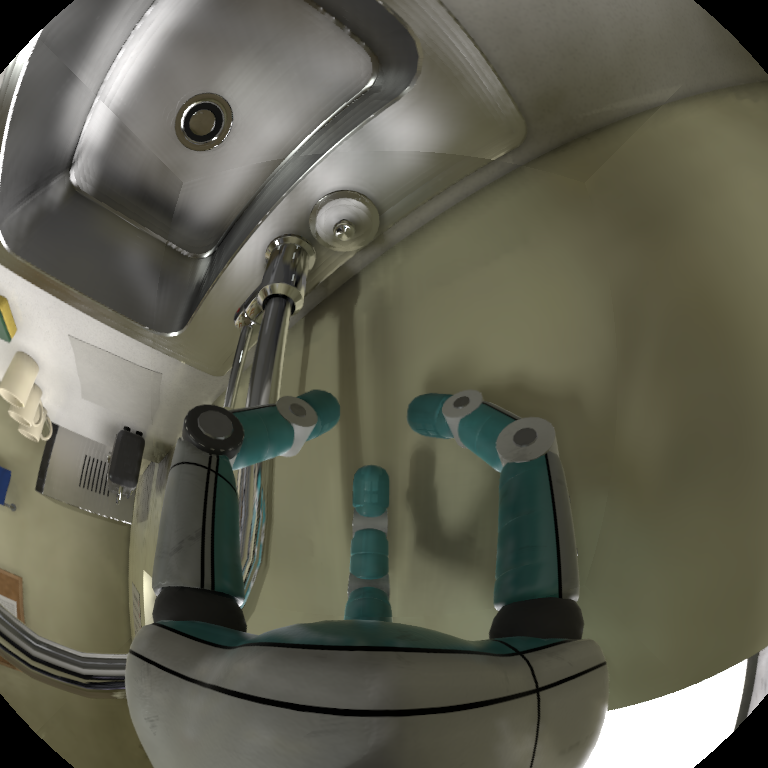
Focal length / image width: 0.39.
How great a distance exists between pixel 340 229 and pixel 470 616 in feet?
0.976

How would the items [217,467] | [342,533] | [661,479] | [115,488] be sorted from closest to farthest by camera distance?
[217,467]
[661,479]
[342,533]
[115,488]

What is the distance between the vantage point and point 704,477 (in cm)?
7.0

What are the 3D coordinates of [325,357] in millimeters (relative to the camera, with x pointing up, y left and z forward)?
(26, 58, 289)

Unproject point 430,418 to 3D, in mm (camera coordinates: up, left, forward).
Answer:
(-13, -18, 113)

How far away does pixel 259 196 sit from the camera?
33.6 cm

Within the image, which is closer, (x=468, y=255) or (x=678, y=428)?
(x=678, y=428)

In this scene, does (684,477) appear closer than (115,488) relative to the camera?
Yes

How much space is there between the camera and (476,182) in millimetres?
230

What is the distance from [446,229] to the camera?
244 mm

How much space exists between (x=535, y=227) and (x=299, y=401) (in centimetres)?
20.2

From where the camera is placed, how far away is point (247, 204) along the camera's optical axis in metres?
0.364

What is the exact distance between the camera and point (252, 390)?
180 millimetres

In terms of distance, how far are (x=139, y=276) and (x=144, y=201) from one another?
13.1 centimetres

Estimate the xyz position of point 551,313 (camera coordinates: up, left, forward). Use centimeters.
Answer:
(4.1, -9.8, 15.2)

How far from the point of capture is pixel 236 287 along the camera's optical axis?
11.97 inches

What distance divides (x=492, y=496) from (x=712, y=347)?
143mm

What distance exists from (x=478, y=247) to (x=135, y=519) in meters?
1.763

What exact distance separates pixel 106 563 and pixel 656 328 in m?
2.148

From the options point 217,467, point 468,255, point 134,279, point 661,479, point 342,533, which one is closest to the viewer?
point 217,467

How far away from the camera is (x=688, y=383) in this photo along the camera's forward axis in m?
0.088

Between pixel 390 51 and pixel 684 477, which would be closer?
pixel 684 477

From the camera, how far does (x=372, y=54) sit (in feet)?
0.657
